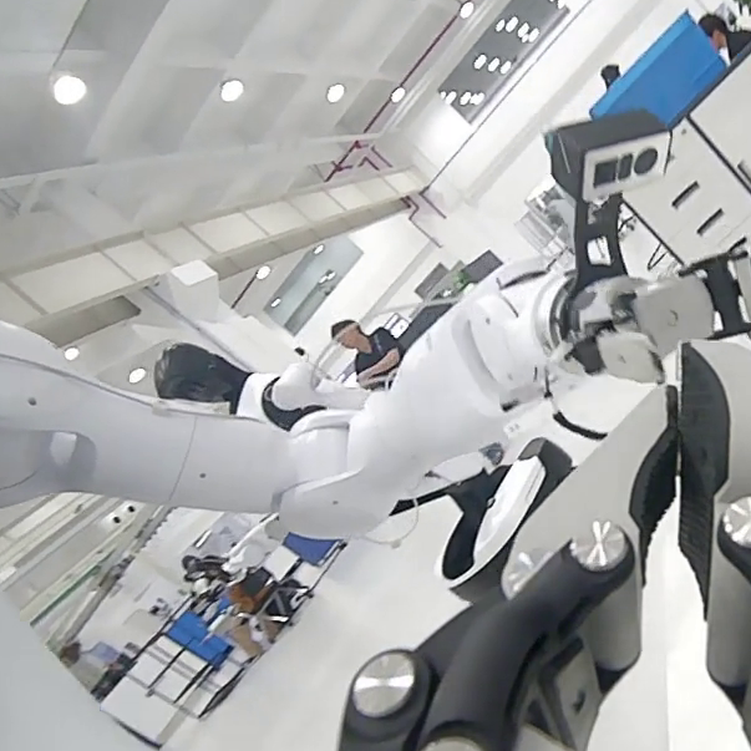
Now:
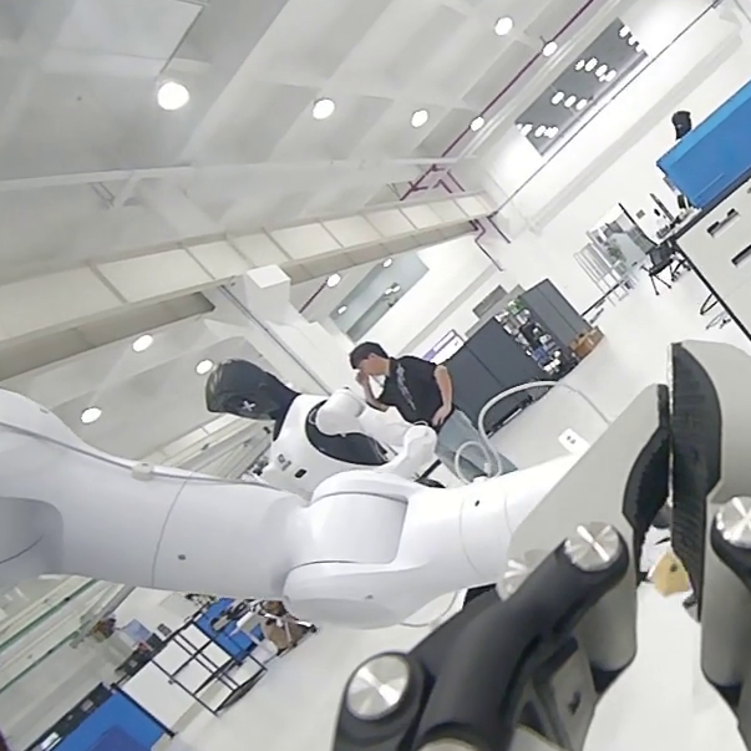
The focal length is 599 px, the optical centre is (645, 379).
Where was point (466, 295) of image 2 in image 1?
[406, 276]
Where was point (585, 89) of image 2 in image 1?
[509, 50]
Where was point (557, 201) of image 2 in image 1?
[490, 170]
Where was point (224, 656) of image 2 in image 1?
[201, 662]
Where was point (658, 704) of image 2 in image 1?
hidden
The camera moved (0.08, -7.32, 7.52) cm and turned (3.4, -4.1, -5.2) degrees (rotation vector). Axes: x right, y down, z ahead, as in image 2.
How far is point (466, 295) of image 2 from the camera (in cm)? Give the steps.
Match in image 1: (406, 276)
Lens distortion: small
Corrected for the turn = (406, 276) rotated by (-3.4, 4.1, 5.2) degrees = (465, 296)
Disparity in x = 465 − 466 = -1 px, too small to triangulate
Depth by eye ≈ 567.7 cm
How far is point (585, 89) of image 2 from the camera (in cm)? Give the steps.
Match in image 1: (509, 50)
Lens distortion: small
Corrected for the turn = (509, 50) rotated by (-3.4, 4.1, 5.2) degrees = (584, 90)
Disparity in x = 584 − 585 = -1 px, too small to triangulate
Depth by eye ≈ 577.6 cm
